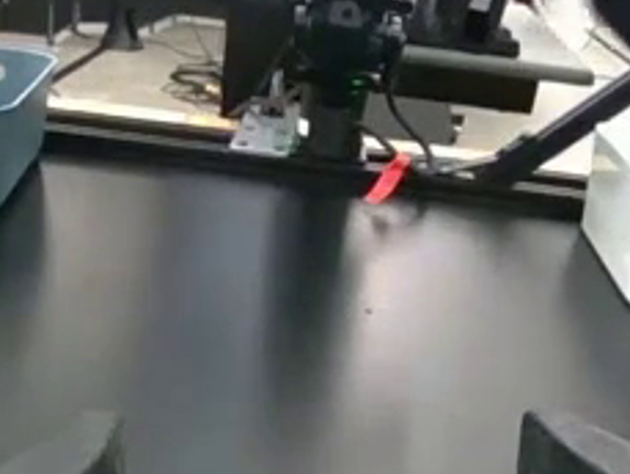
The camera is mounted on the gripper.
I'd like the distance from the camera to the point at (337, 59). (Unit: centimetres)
73.0 centimetres.
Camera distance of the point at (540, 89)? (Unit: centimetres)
109.9 centimetres.
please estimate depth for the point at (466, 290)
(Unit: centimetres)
58.7 centimetres.
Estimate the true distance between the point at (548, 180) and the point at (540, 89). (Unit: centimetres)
34.6 centimetres.
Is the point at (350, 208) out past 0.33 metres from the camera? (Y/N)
Y.
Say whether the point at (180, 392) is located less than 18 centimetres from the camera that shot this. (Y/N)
N.
